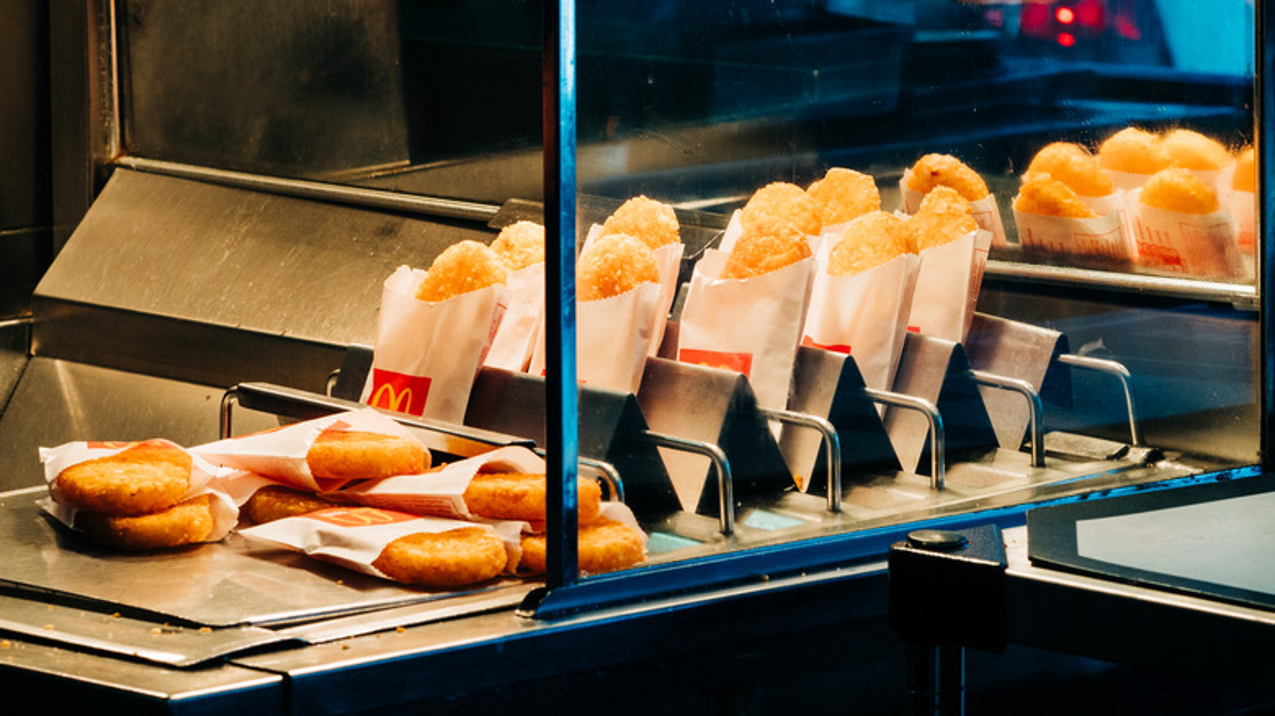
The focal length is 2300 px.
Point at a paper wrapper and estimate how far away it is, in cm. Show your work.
Pixel: (370, 533)
Endpoints: (242, 533), (520, 537)
Apparent size = sqrt((520 - 242)^2 + (537 - 533)^2) = 278 px
Actual size: about 14.3 cm
Depth = focal length * actual size / apparent size = 2300 * 14.3 / 278 = 118.3 cm
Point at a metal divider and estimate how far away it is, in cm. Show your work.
Pixel: (331, 406)
Endpoints: (223, 396), (530, 445)
Apparent size = sqrt((530 - 223)^2 + (445 - 396)^2) = 311 px
Actual size: about 18.1 cm
Depth = focal length * actual size / apparent size = 2300 * 18.1 / 311 = 133.9 cm
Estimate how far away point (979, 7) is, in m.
1.33
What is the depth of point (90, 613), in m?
1.12
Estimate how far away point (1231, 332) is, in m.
1.38
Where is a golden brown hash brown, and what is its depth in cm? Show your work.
Pixel: (151, 527)
Endpoints: (77, 528), (213, 520)
Apparent size = sqrt((213 - 77)^2 + (528 - 520)^2) = 136 px
Actual size: about 7.1 cm
Depth = focal length * actual size / apparent size = 2300 * 7.1 / 136 = 120.1 cm
